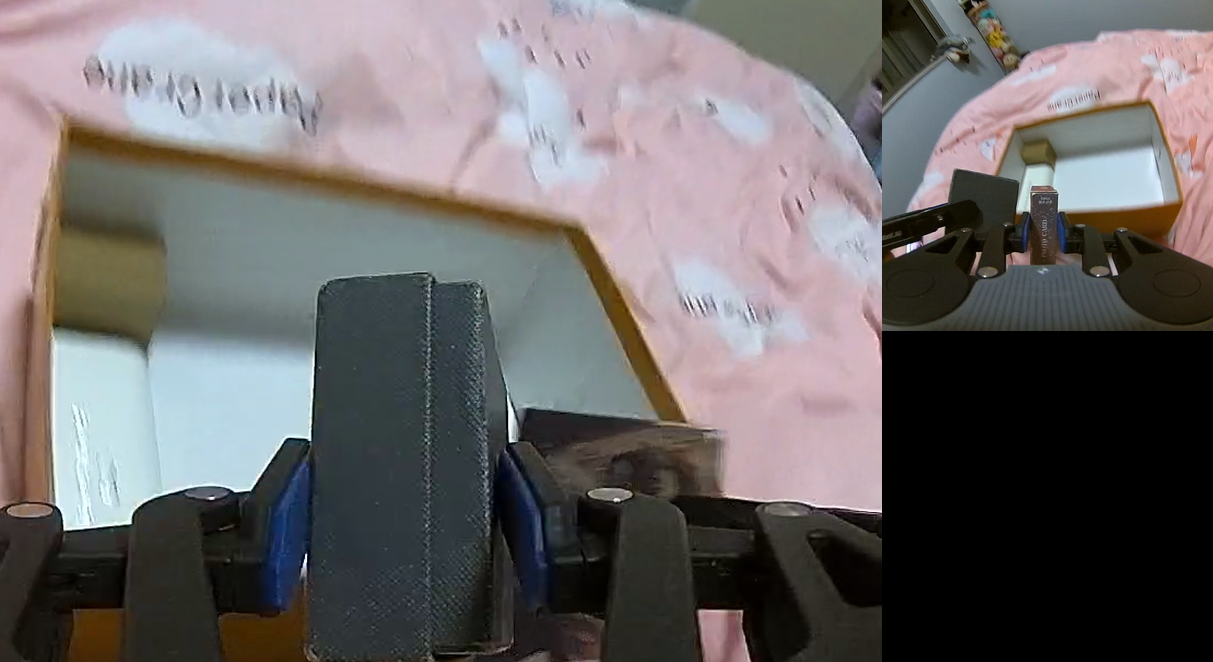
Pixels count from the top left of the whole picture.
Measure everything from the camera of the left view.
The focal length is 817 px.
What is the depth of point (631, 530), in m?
0.09
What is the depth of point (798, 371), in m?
0.63
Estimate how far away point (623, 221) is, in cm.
69.6
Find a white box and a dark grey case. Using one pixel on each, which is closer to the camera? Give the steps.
White box: at (97, 423), depth ≈ 33.5 cm
Dark grey case: at (396, 455), depth ≈ 13.3 cm
Depths: 13.3 < 33.5
Closer: dark grey case
